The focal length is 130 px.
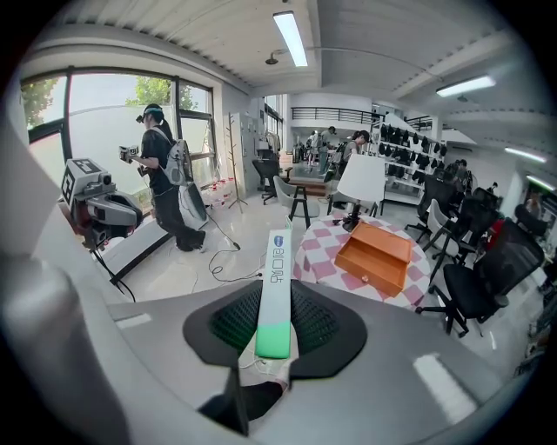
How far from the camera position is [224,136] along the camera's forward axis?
243.4 centimetres

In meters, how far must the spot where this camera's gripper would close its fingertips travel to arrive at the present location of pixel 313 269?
0.380

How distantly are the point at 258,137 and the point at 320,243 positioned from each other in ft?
11.567

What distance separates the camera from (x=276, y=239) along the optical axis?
0.122 m

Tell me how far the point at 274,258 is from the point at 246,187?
3.059 metres

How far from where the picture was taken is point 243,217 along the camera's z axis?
2.202m

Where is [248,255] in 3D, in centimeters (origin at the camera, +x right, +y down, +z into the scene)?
(-34.6, 41.5, 143.5)

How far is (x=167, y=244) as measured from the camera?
5.113 feet

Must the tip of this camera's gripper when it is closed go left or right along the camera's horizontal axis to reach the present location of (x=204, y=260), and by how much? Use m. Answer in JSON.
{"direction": "left", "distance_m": 0.845}

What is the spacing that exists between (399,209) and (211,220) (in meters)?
4.154

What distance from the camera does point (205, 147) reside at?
2412 millimetres

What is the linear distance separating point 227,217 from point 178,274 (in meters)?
1.239

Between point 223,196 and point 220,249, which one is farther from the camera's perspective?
point 223,196

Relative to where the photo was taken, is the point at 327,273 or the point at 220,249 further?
the point at 220,249

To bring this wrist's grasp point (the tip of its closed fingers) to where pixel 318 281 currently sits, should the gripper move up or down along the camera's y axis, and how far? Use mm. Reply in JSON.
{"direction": "down", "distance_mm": 153}

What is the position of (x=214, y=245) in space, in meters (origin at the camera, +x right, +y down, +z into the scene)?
(-0.833, 0.339, 1.579)

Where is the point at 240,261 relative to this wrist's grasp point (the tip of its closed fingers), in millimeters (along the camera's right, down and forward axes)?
(-412, 404, 1258)

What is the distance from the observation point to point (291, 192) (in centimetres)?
166.3

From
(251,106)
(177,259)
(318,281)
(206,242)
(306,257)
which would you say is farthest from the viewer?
(251,106)

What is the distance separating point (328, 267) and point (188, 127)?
119.71 inches

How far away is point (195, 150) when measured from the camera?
2.187 meters

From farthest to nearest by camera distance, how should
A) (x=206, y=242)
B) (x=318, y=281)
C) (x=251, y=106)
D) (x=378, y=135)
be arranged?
(x=251, y=106) > (x=378, y=135) > (x=206, y=242) > (x=318, y=281)

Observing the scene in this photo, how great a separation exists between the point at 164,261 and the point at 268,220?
157.6cm

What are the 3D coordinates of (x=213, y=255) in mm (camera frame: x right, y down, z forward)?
(-768, 431, 1420)

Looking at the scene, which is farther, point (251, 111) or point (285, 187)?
point (251, 111)

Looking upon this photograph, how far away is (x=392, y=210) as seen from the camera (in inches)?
97.55

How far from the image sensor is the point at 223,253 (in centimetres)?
146.6
